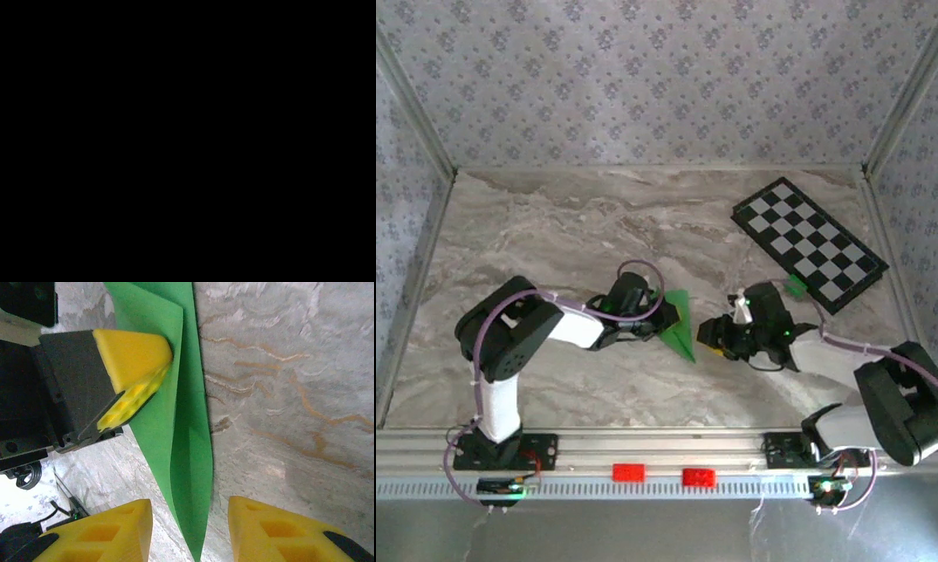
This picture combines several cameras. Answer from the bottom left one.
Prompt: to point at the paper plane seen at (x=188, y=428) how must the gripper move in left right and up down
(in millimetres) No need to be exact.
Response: left by 0 mm, up by 8 mm

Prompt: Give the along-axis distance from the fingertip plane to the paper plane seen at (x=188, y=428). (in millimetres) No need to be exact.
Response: ~56 mm

